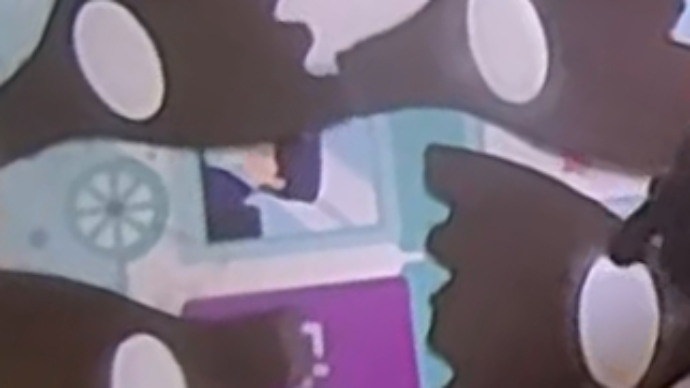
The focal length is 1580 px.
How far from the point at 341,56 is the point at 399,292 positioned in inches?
3.61

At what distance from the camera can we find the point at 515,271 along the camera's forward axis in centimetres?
59.0

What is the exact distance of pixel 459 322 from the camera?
589 mm

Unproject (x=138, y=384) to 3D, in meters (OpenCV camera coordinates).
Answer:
(-0.076, 0.070, 0.586)

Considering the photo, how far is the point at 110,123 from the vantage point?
0.601 meters

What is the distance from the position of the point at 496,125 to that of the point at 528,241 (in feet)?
0.147

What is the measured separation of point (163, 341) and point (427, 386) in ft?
0.323

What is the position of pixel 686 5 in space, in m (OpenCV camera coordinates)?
(0.128, -0.071, 0.593)

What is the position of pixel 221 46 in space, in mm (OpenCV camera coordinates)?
(-47, -56, 602)

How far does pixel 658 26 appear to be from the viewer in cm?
59.1

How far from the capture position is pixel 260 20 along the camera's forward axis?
60.2 centimetres

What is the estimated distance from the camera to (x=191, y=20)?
0.605 m

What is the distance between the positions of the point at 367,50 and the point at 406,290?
9.2 centimetres

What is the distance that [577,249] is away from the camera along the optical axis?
587 millimetres

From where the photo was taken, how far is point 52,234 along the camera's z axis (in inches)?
23.41

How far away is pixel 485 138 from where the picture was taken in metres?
0.595

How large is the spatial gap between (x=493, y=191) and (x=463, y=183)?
0.038ft

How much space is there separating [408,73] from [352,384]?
11.8cm
